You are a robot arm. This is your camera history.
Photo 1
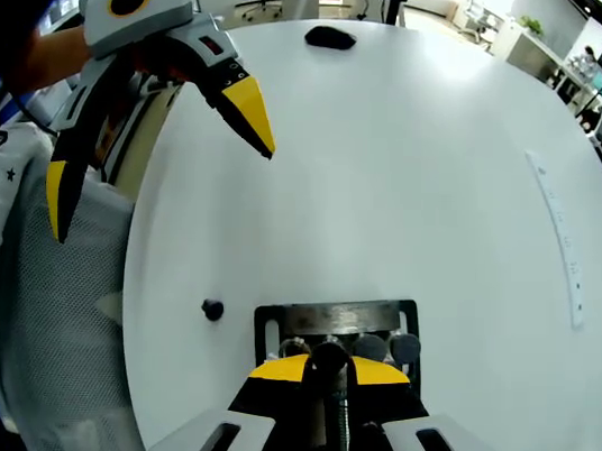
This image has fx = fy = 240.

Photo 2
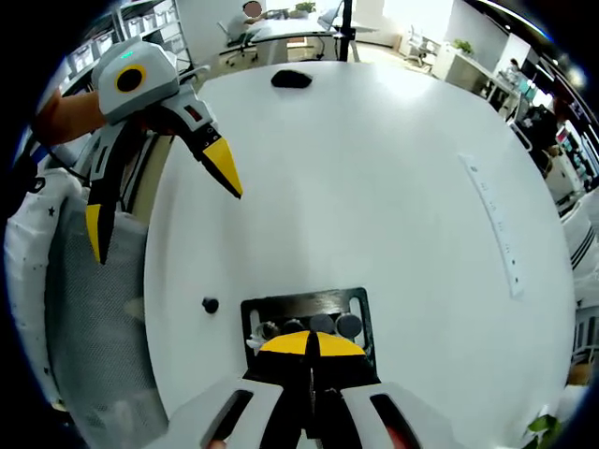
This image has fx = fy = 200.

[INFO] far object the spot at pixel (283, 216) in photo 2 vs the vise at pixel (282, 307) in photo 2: The spot at pixel (283, 216) in photo 2.
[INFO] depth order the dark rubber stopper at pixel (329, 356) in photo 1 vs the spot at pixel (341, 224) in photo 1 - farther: The spot at pixel (341, 224) in photo 1.
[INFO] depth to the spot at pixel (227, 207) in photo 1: 0.229 metres.
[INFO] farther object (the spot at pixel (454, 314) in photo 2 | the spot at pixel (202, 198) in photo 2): The spot at pixel (202, 198) in photo 2.
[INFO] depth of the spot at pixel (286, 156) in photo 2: 0.277 metres.
